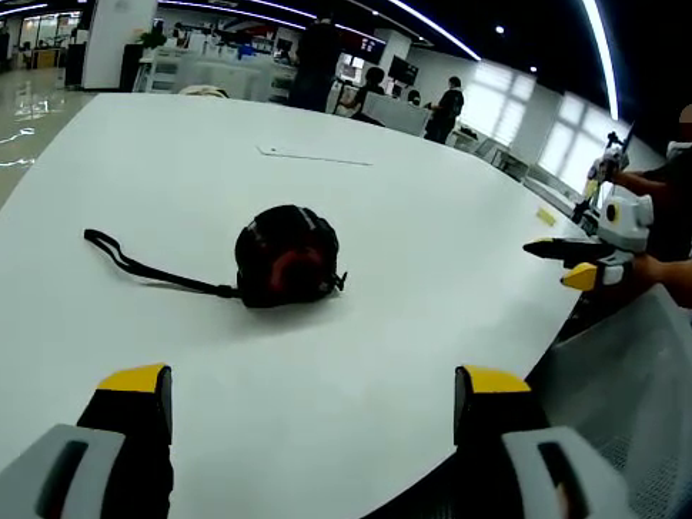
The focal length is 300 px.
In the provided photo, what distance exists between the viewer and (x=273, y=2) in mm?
4339

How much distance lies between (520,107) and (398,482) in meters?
6.867

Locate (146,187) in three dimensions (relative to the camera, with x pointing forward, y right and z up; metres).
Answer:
(0.334, -0.270, 0.093)

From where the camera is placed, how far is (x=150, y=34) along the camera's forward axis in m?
2.062

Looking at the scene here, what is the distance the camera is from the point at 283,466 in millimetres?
154

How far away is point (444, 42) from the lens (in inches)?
206.09

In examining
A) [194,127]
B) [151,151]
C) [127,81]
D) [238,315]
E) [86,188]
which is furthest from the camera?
[127,81]

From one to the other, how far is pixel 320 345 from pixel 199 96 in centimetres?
105.1

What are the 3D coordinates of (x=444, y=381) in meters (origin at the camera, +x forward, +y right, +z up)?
(0.254, 0.092, -0.114)

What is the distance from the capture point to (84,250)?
0.215m

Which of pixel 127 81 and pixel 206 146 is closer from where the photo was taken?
pixel 206 146

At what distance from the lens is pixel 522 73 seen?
4.694 m

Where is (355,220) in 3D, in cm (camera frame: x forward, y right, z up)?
(45.5, 1.5, 5.9)

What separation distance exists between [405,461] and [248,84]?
1.438 metres

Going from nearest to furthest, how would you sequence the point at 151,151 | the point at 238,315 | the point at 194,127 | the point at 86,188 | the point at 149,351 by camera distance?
the point at 149,351, the point at 238,315, the point at 86,188, the point at 151,151, the point at 194,127

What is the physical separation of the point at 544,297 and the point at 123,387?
59.5cm

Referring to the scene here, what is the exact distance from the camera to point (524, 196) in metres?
1.378

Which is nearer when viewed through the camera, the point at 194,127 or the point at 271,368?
the point at 271,368

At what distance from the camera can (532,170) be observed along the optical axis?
4.845 m

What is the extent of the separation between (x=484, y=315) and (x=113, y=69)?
549.5cm

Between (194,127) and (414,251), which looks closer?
(414,251)

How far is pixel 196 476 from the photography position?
126 mm

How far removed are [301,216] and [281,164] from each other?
0.355 meters
